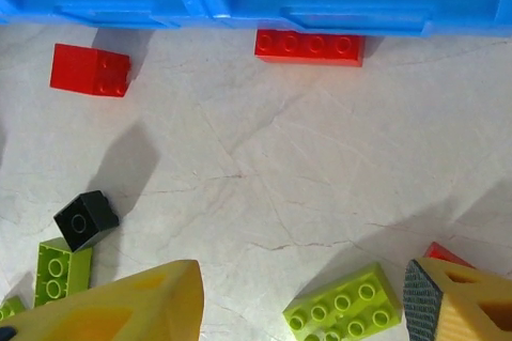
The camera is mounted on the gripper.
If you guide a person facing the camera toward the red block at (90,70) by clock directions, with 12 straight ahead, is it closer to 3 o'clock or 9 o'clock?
3 o'clock
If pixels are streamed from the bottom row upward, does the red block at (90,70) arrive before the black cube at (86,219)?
no
